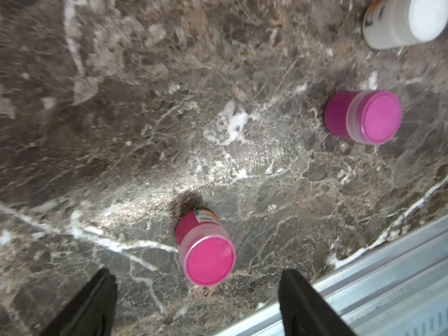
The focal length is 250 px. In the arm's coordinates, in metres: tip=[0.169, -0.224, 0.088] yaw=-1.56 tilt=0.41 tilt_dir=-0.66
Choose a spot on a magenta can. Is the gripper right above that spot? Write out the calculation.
Magenta can: pixel (207, 250)
Where the gripper would land: (168, 203)
Offset right in the picture: about 0.018 m
Offset up in the picture: about -0.017 m
Picture right, in the arm's axes = (cos(yaw), sin(yaw)) = (cos(-1.56), sin(-1.56)) = (0.011, -1.000)
Picture up, in the arm's axes = (-sin(yaw), cos(yaw)) = (1.000, 0.011)
Move = offset right * picture right + offset up * picture up = 0.018 * (0.011, -1.000) + (-0.017) * (1.000, 0.011) = (-0.017, -0.018) m
Goal = tip + move = (0.169, -0.224) + (-0.017, -0.018) = (0.152, -0.242) m
Distance to move = sqrt((-0.017)^2 + (-0.018)^2) = 0.025 m
Lined up (within 0.02 m)? 0.025 >= 0.02, so no
